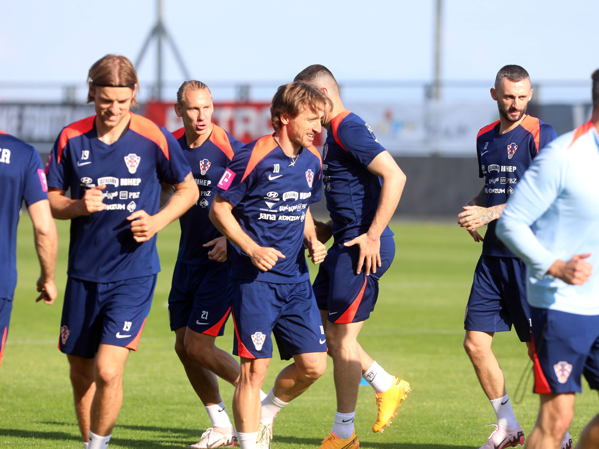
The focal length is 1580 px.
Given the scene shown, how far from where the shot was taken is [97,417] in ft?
30.0

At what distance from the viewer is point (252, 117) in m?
66.8

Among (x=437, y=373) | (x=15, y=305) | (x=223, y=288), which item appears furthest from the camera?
(x=15, y=305)

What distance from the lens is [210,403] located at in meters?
11.8

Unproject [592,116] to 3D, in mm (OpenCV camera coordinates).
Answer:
(1433, -529, 7757)

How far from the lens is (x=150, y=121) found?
9.91m

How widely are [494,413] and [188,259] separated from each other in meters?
2.98

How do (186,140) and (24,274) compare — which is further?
(24,274)

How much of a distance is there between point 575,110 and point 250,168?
5063 centimetres

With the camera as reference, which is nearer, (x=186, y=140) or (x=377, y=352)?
(x=186, y=140)

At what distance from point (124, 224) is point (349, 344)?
2.52 metres

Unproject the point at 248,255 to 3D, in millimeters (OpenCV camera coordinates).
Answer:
(-300, 181, 9365)

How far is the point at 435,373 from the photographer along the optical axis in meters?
16.8

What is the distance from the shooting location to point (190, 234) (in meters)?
11.8

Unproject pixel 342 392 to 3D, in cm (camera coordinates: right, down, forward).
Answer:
(30, 117, 1097)

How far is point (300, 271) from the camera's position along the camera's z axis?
32.6ft

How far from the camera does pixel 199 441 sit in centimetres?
1146

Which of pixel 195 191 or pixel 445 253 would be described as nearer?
pixel 195 191

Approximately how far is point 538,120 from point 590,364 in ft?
13.5

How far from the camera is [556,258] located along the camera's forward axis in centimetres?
735

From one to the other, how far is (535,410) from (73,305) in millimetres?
5592

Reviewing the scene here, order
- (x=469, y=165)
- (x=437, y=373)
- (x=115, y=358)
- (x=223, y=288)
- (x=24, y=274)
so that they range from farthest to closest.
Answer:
(x=469, y=165) > (x=24, y=274) > (x=437, y=373) > (x=223, y=288) > (x=115, y=358)

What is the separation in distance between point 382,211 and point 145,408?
150 inches
